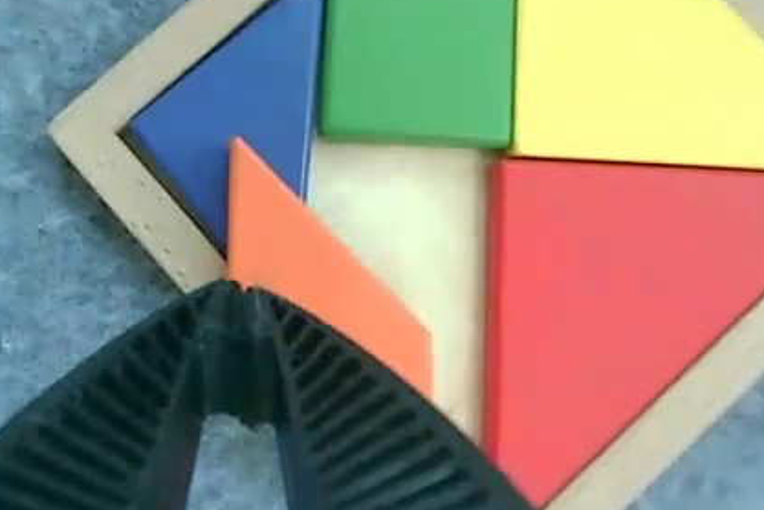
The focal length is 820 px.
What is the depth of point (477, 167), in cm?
15.9
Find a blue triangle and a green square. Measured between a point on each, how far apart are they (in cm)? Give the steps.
Blue triangle: pixel (255, 88), depth ≈ 15.5 cm
Green square: pixel (416, 66), depth ≈ 15.5 cm
Difference across the image ≈ 3.1 cm
Depth difference = 15.5 - 15.5 = 0.0 cm
Total distance = sqrt(difference across the image^2 + depth difference^2) = sqrt(3.1^2 + 0.0^2) = 3.1 cm
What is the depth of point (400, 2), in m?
0.156
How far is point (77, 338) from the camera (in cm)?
15.7
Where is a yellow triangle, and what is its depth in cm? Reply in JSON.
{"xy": [642, 66], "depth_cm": 15.5}
